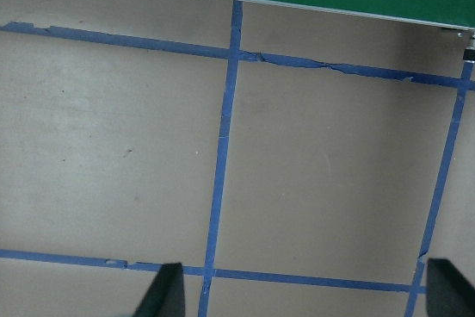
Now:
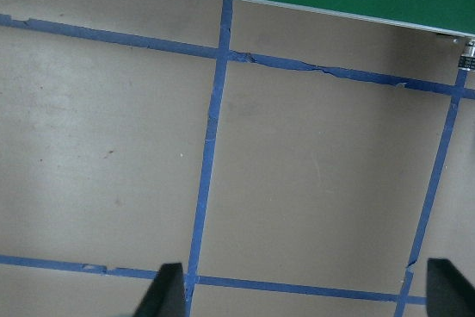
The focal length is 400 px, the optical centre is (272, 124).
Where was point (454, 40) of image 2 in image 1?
[459, 34]
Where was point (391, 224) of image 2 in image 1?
[401, 216]
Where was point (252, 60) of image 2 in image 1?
[262, 59]
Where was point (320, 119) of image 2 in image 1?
[329, 114]
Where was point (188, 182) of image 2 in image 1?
[204, 178]
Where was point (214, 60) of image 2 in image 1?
[226, 60]
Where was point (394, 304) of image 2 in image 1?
[406, 294]
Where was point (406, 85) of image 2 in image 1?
[413, 79]
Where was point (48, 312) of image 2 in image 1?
[73, 306]
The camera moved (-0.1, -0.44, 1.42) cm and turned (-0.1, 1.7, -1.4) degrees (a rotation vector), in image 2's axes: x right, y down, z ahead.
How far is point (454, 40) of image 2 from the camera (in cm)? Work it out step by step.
Match in image 1: (459, 34)
Lens distortion: small
Without the rotation = (459, 34) rotated by (0.1, -1.7, 1.4) degrees = (447, 39)
Parallax in x = 447 - 454 = -7 px, too small to triangulate
Depth: about 38.6 cm
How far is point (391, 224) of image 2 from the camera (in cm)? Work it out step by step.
Match in image 1: (401, 216)
Lens distortion: small
Without the rotation = (401, 216) rotated by (0.1, -1.7, 1.4) degrees = (386, 217)
Parallax in y = 217 - 224 = -7 px, too small to triangulate
Depth: about 43.4 cm
